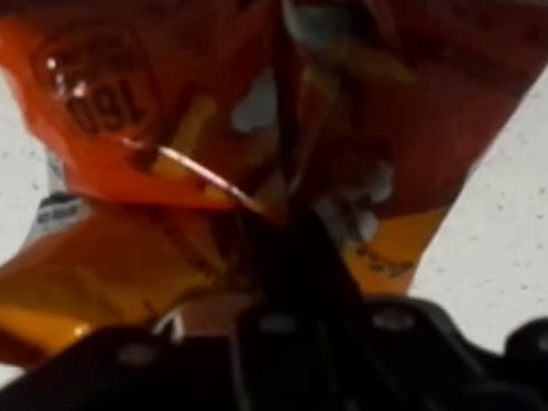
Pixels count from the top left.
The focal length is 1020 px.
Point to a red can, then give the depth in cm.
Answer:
This photo doesn't show any red can.
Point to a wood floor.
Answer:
I don't see a wood floor.
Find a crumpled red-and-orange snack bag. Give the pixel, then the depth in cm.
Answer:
(x=217, y=99), 15.0 centimetres
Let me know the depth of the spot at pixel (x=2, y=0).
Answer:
around 14.4 centimetres
